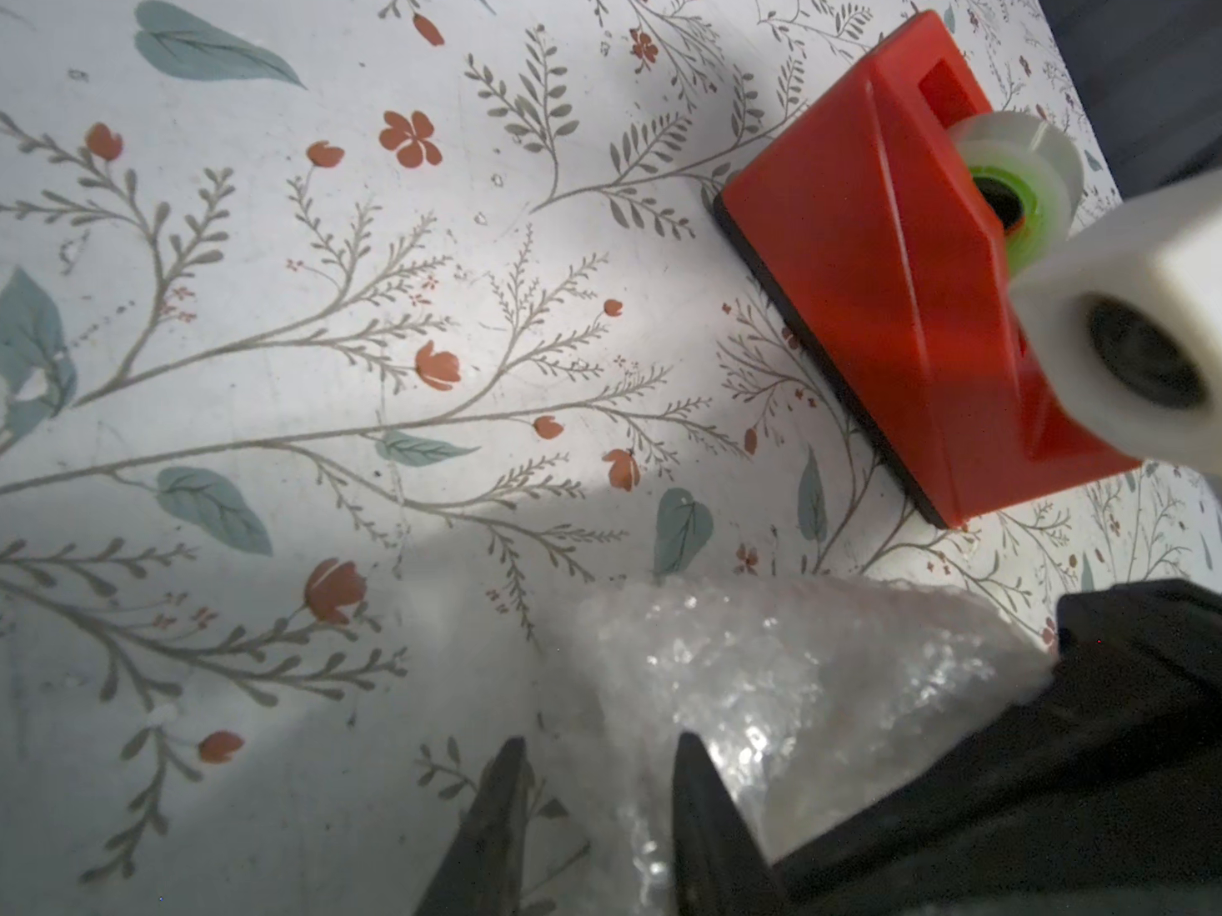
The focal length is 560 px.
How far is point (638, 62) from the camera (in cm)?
20.4
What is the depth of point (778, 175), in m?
0.179
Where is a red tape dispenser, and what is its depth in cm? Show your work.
Location: (878, 247)
Edge pixels: (816, 101), (1086, 482)
Size in pixels = √((1086 - 816)² + (482 - 101)²) = 467 px
Actual size ≈ 14.4 cm
Depth = focal length · actual size / size in pixels = 560 · 14.4 / 467 = 17.3 cm
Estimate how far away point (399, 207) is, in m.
0.143
